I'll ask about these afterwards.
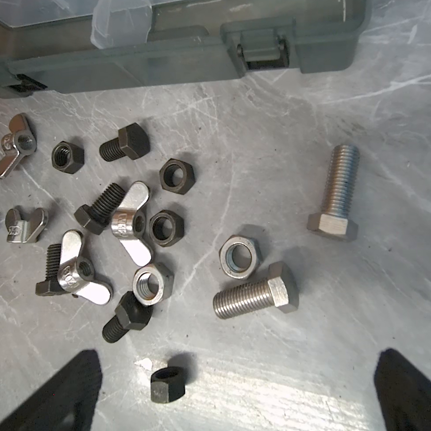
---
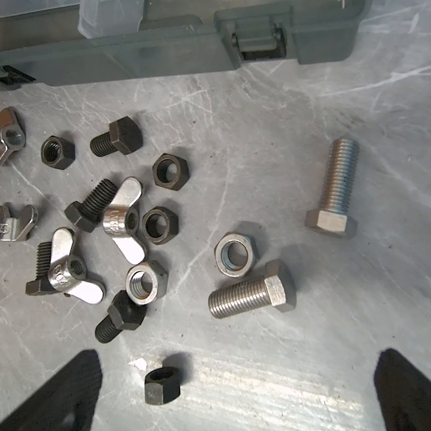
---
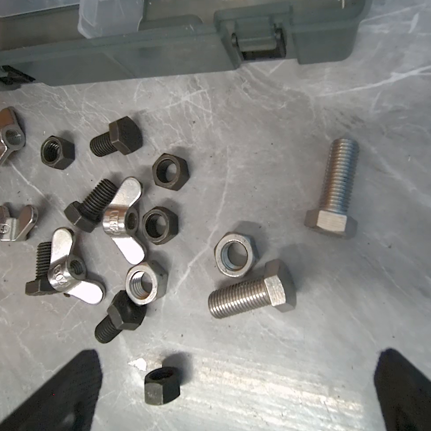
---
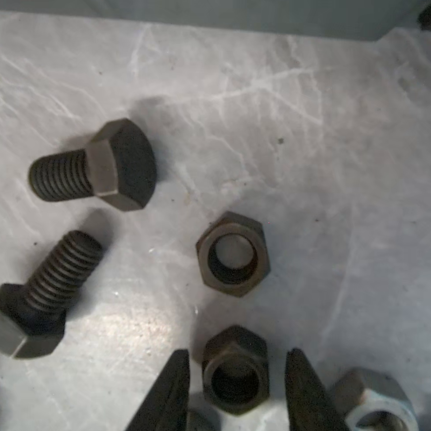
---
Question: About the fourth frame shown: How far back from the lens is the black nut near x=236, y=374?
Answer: 0.097 metres

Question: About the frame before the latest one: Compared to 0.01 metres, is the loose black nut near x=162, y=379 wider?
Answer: Yes

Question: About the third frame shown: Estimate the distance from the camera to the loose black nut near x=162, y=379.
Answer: 0.178 metres

